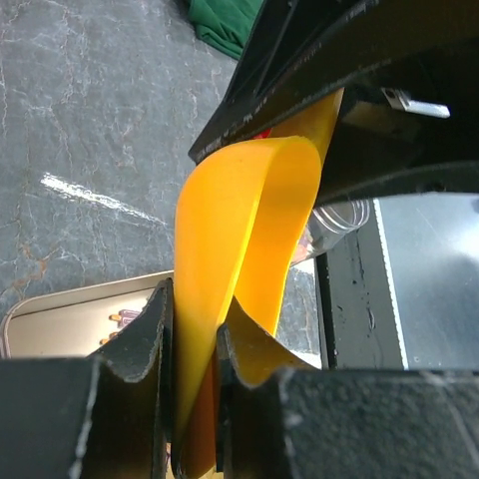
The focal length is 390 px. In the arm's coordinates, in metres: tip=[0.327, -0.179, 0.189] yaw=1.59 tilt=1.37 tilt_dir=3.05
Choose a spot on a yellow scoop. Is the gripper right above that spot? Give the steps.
Yellow scoop: at (245, 204)
Going straight down, the gripper lands at: (85, 362)
Error right in the picture ≈ -0.008 m, after correcting for the viewing angle (in raw pixels, the point is right of the landing spot)
Error up in the picture ≈ 0.010 m
Picture right, in the arm's axes = (cos(yaw), sin(yaw)) = (cos(1.59), sin(1.59)) = (-0.019, 1.000)
Picture up, in the arm's axes = (-sin(yaw), cos(yaw)) = (-1.000, -0.019)
Move = error right * picture right + error up * picture up = -0.008 * (-0.019, 1.000) + 0.010 * (-1.000, -0.019) = (-0.010, -0.008) m
Target = tip + move = (0.327, -0.179) + (-0.010, -0.008) = (0.317, -0.187) m
Distance to move = sqrt((-0.010)^2 + (-0.008)^2) = 0.013 m
Lined up (within 0.02 m)? 0.013 < 0.02, so yes
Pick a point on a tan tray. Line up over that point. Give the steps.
Tan tray: at (59, 324)
Going straight down, the gripper lands at: (85, 362)
Error right in the picture ≈ -0.024 m
Error up in the picture ≈ 0.024 m
Picture right, in the arm's axes = (cos(yaw), sin(yaw)) = (cos(1.59), sin(1.59)) = (-0.019, 1.000)
Picture up, in the arm's axes = (-sin(yaw), cos(yaw)) = (-1.000, -0.019)
Move = error right * picture right + error up * picture up = -0.024 * (-0.019, 1.000) + 0.024 * (-1.000, -0.019) = (-0.024, -0.024) m
Target = tip + move = (0.327, -0.179) + (-0.024, -0.024) = (0.303, -0.203) m
Distance to move = sqrt((-0.024)^2 + (-0.024)^2) = 0.034 m
Lined up before the move (within 0.02 m)? 0.034 >= 0.02, so no
